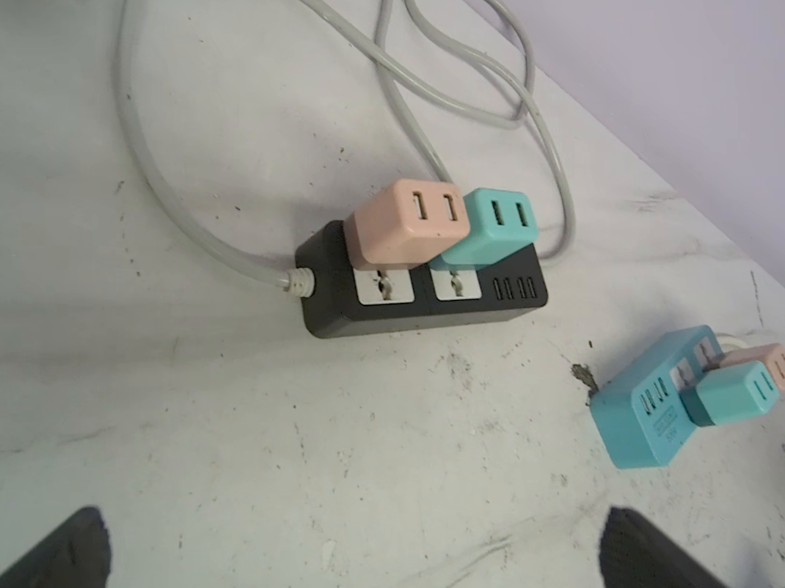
1. Pushing the black power strip in a straight line until it touches the teal plug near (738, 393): which way does the black power strip travel in the camera's view, right or left?
Right
2. Should the gripper head left in the camera's view if it wants to get sideways closer to the black power strip?
No
3. With y measured downward from the top of the image, whose center has the higher y number, the black power strip or the teal plug?
The teal plug
4. Relative to the teal plug, which way, left or right in the camera view, is the gripper's sideways misalignment?
Left
